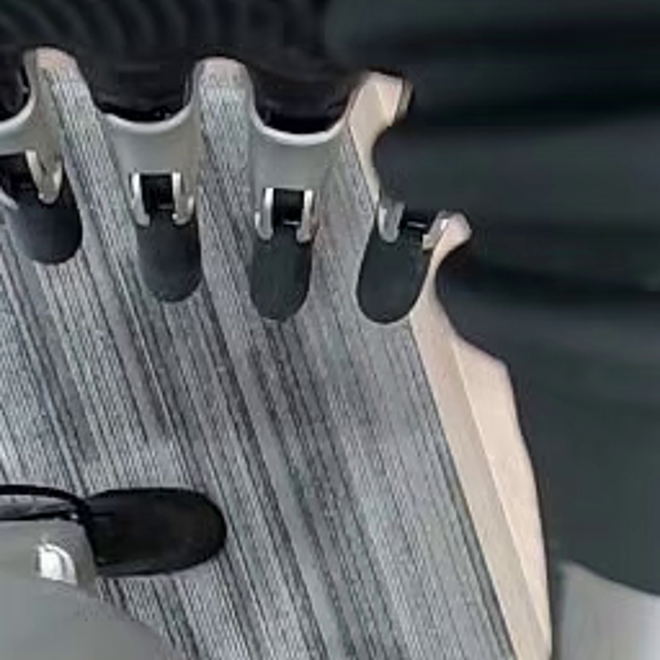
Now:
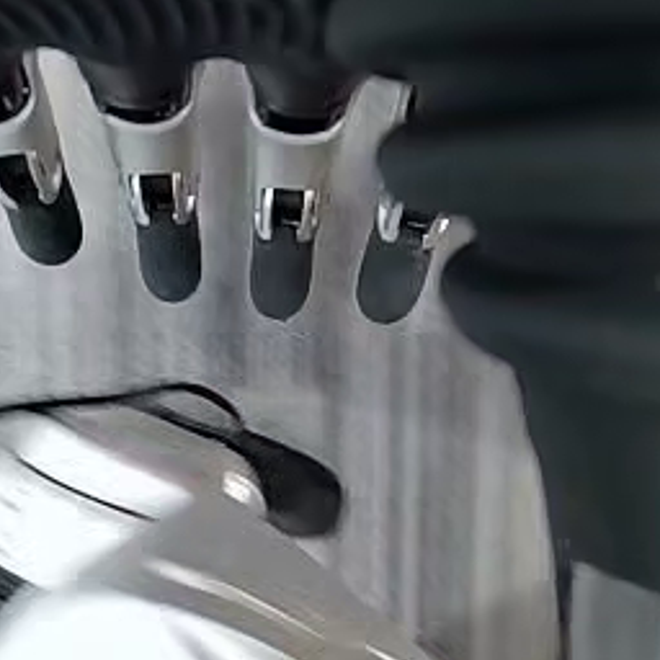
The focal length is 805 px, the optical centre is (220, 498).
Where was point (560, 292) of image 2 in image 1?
on the gripper
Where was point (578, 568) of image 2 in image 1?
on the gripper
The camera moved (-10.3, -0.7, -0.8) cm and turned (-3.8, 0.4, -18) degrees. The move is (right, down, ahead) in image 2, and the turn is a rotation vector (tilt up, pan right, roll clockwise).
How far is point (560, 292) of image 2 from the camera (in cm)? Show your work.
In image 1: it moves with the camera, so can't triangulate
Estimated depth ~ 5.6 cm
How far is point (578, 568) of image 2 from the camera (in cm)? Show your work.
In image 1: it moves with the camera, so can't triangulate
Estimated depth ~ 6.6 cm
